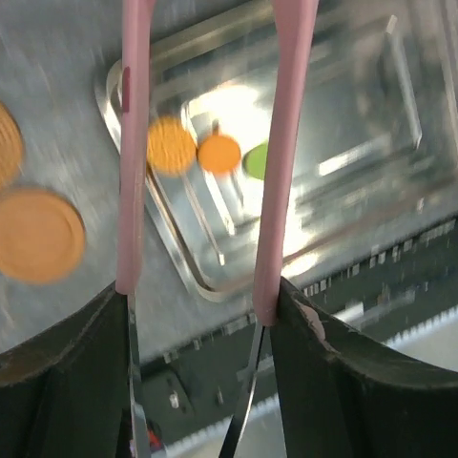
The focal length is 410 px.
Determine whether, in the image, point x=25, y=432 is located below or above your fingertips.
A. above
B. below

B

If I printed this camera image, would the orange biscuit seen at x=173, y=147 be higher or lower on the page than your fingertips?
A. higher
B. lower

A

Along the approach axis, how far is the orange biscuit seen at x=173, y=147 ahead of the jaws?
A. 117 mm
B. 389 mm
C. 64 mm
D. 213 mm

D

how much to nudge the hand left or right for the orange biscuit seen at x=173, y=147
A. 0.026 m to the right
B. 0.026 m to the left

B

